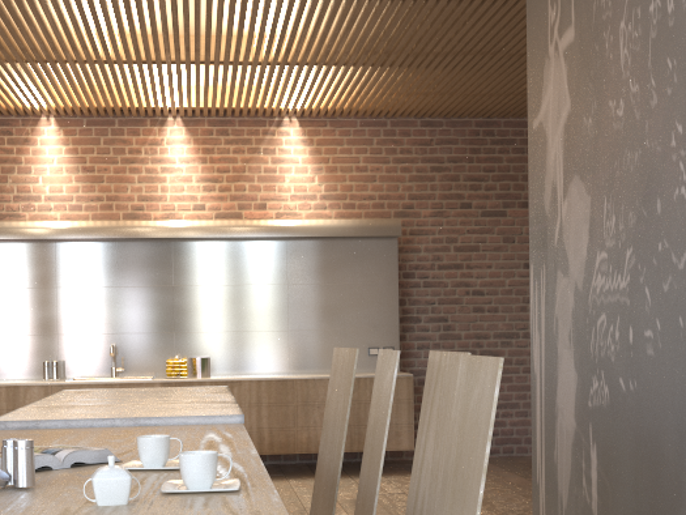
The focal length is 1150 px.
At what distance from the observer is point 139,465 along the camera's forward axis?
314 centimetres

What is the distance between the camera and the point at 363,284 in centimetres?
1046

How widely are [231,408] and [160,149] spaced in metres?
6.11

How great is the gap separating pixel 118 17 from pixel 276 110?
10.6 feet

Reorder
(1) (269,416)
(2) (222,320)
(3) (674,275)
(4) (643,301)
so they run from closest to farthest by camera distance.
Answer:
1. (3) (674,275)
2. (4) (643,301)
3. (1) (269,416)
4. (2) (222,320)

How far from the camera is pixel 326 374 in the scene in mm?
10048

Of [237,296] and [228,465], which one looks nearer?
[228,465]

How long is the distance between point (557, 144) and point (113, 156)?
6324 millimetres

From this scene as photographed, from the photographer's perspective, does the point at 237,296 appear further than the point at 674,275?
Yes

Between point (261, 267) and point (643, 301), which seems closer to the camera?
point (643, 301)

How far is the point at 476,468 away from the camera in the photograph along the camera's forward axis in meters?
2.35

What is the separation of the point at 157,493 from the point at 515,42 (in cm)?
626

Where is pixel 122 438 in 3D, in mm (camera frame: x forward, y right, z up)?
(4015, -783, -642)

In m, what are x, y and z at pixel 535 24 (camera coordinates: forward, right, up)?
(5.51, 0.90, 1.08)

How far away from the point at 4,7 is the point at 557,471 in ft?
15.0

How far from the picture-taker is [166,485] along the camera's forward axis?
2.67m

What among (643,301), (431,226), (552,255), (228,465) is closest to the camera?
(228,465)

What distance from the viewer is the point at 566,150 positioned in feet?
16.5

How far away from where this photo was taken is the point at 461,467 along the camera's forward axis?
8.10 ft

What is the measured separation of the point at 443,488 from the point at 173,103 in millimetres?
8006

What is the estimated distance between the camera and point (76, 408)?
17.0 ft

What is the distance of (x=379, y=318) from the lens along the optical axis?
10457 millimetres

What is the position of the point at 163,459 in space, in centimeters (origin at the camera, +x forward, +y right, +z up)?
(309, -49, -55)
